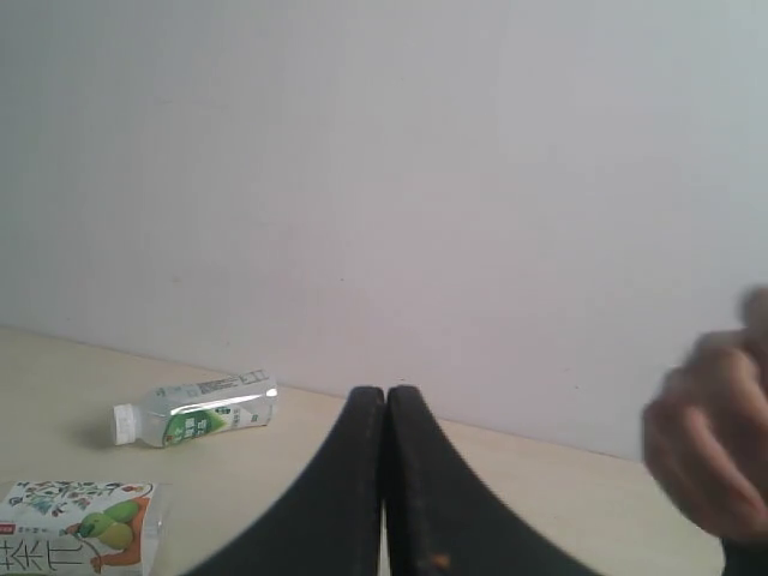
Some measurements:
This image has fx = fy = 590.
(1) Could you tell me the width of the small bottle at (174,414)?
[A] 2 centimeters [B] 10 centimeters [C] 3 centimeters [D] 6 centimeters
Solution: [D] 6 centimeters
